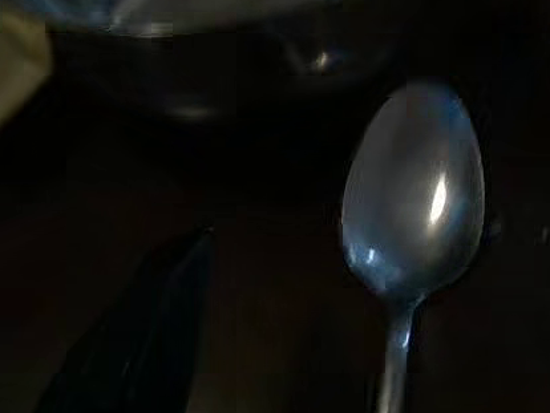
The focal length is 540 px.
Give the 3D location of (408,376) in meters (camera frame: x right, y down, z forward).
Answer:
(0.031, 0.039, 0.121)

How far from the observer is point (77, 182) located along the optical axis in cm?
16.8

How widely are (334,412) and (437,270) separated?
3.9cm

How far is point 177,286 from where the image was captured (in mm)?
84

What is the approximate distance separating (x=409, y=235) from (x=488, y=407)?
4.0 cm

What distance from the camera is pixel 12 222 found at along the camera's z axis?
0.537 ft

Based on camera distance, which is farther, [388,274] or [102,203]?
[102,203]

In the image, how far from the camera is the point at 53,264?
0.154 m

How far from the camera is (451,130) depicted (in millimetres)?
126

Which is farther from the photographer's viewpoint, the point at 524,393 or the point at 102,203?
the point at 102,203

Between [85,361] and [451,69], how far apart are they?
14.2cm

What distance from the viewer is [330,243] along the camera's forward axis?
0.470 ft

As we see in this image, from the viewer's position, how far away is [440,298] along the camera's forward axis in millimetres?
131

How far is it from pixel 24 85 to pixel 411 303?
0.151 meters

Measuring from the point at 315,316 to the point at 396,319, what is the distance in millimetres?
20

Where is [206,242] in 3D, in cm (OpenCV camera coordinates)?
(-1.2, 0.6, 10.0)

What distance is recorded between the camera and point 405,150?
0.416 ft

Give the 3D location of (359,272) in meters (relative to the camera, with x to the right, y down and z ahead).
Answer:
(0.020, 0.016, 0.126)

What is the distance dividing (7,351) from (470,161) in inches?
4.92

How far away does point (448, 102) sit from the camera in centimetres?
13.2
